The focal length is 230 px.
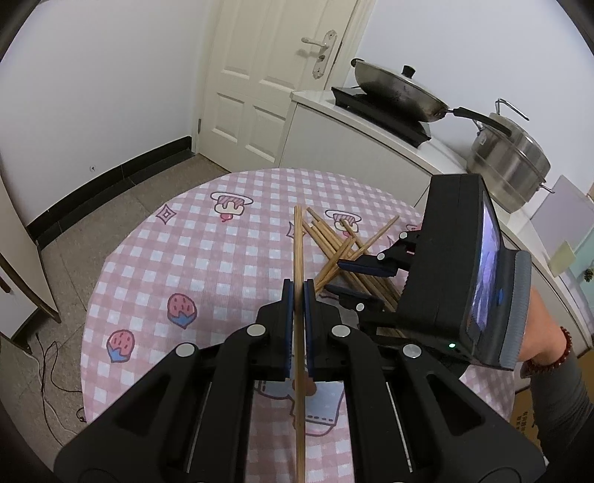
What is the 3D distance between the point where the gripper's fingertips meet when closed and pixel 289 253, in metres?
0.116

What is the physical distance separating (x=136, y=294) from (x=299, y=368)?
0.154 metres

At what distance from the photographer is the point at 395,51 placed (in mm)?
661

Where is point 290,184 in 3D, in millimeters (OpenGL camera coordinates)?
(-12, 67, -337)

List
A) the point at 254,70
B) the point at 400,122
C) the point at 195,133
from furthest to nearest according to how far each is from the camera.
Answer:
the point at 195,133, the point at 254,70, the point at 400,122

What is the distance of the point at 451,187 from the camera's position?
3.59 inches

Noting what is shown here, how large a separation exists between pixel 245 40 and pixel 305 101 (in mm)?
883

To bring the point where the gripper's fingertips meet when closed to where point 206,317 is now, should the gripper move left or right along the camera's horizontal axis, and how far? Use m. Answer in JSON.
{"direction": "left", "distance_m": 0.077}

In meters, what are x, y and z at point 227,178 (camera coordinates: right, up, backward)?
(-0.100, 0.070, -0.304)

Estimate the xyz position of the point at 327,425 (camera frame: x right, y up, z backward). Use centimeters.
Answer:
(2.3, -15.5, -13.0)

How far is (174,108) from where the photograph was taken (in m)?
1.213

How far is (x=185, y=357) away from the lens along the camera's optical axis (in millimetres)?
61

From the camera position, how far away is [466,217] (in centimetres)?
7.9

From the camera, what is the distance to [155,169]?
4.309ft

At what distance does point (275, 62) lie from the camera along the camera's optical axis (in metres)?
0.935

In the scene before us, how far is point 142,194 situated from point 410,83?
55.53 inches

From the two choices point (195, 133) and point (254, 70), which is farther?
point (195, 133)

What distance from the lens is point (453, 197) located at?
8.8 cm

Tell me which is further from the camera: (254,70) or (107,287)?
(254,70)

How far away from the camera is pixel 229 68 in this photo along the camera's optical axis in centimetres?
106.3

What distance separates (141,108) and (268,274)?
142.8 cm

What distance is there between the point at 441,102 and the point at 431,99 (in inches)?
1.54

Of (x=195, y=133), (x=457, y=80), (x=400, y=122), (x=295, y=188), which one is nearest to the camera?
(x=295, y=188)

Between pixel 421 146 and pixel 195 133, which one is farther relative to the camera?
pixel 195 133

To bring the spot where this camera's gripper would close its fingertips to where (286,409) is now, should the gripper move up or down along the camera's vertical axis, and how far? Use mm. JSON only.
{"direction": "down", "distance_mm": 102}

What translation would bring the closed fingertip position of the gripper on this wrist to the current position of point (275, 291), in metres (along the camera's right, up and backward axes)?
(-0.021, -0.024, -0.078)

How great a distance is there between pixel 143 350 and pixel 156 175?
4.846 feet
